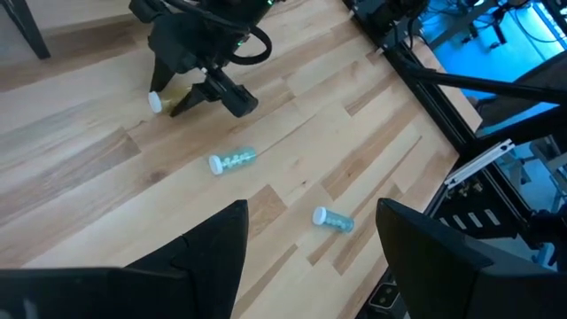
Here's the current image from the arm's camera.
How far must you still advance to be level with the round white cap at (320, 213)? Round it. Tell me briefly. Estimated 28 cm.
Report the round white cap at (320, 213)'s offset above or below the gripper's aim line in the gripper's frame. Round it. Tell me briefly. Just 16 cm down.
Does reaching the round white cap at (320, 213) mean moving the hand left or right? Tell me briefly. For the round white cap at (320, 213), it's right.
